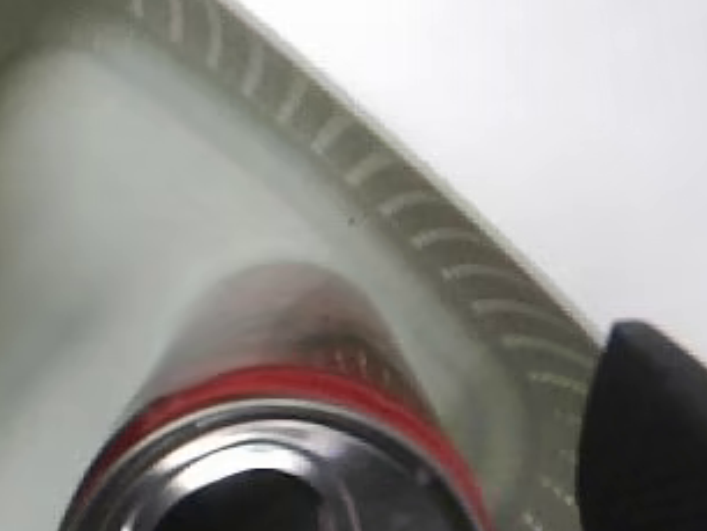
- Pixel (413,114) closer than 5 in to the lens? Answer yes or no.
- No
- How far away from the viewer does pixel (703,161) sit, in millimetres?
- About 310 mm
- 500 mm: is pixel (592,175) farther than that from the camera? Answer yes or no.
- No
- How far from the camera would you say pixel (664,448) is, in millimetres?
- About 104 mm
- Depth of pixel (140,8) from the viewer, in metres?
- About 0.287 m
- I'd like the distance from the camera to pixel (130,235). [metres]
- About 0.305 m
